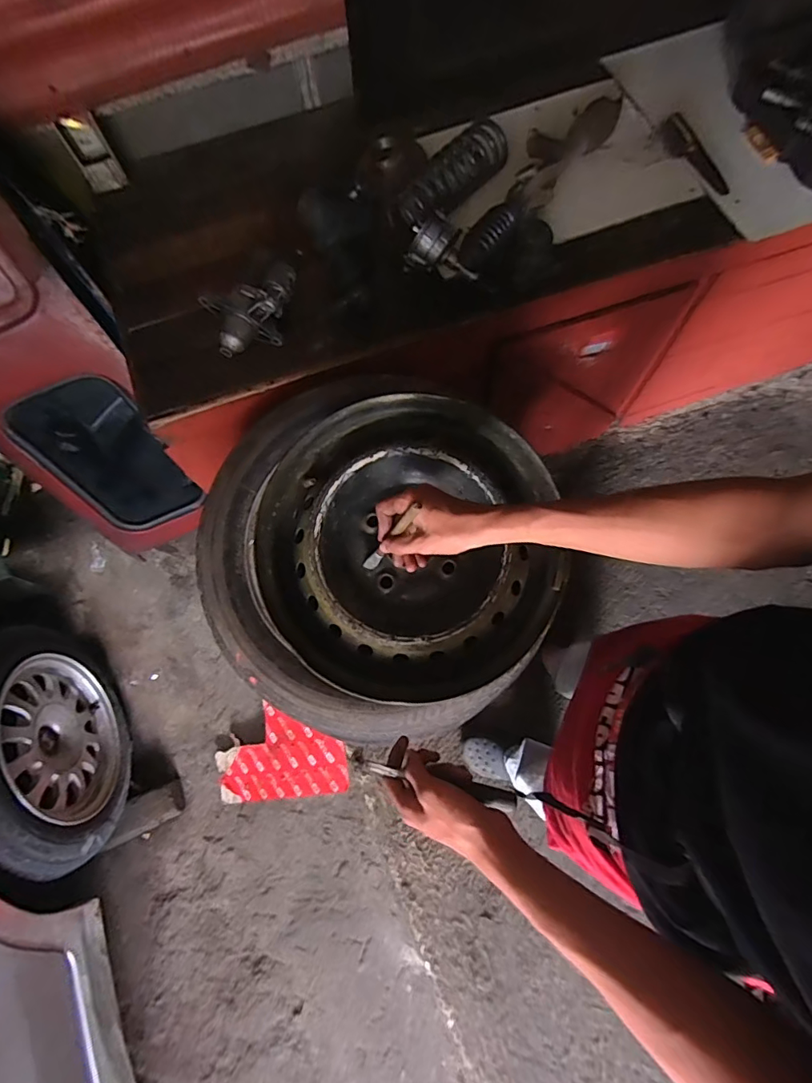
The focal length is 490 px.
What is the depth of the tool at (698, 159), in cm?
95.2
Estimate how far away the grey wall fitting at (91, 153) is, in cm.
95.3
